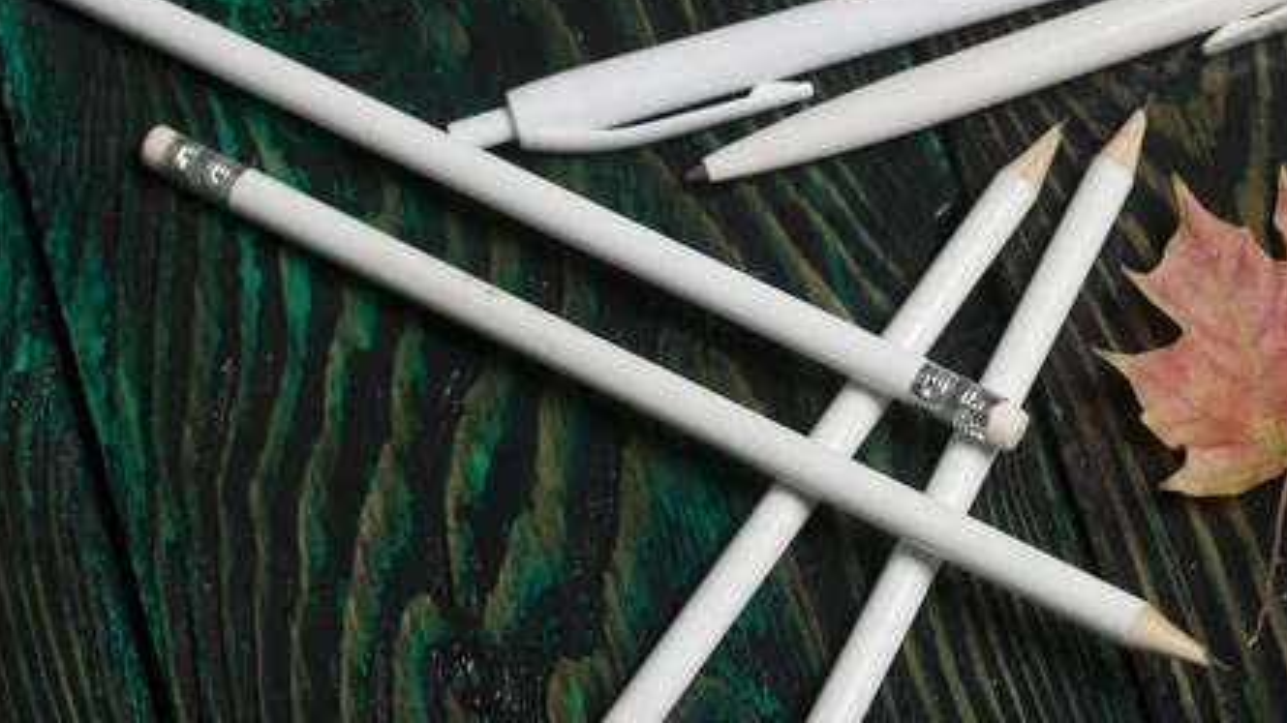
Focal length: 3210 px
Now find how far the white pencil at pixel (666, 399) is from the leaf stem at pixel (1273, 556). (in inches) 3.8 inches or so.
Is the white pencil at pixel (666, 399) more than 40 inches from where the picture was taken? No.
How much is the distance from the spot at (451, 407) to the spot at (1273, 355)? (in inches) roughly 5.1 inches
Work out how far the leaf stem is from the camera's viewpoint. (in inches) Looks like 19.4 inches.
